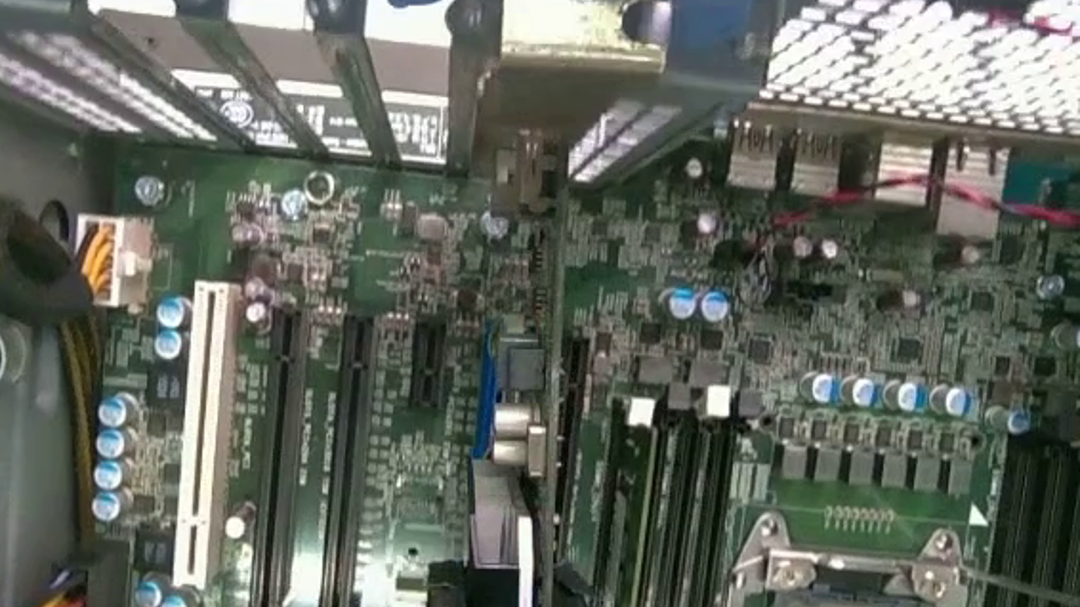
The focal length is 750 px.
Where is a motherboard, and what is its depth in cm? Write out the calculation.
Location: (771, 388)
Opposite edges: (102, 420), (1008, 441)
Size in the image = sqrt((1008 - 102)^2 + (441 - 420)^2) = 906 px
Real size ≈ 27.2 cm
Distance = focal length * real size / size in the image = 750 * 27.2 / 906 = 22.5 cm
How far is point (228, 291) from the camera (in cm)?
20.6
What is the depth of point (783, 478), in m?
0.228
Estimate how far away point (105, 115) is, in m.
0.181
